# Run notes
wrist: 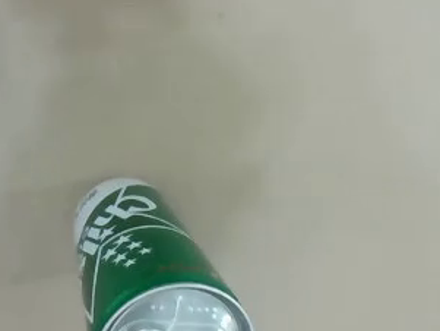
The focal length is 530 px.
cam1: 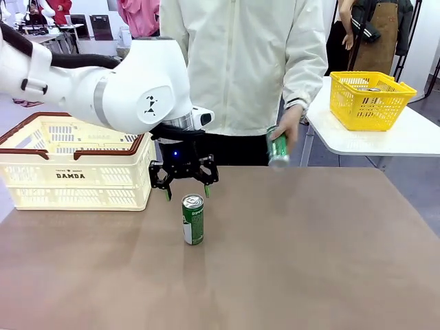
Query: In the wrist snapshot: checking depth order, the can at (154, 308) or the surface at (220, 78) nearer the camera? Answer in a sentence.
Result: That would be the can at (154, 308).
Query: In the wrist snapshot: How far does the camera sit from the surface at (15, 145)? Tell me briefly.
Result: 0.251 meters from the camera.
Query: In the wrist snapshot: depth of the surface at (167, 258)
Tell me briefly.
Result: Maybe 0.164 meters.
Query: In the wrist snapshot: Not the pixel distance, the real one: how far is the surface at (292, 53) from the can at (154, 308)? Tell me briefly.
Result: Around 0.182 meters.
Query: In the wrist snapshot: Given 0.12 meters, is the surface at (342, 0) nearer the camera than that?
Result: no
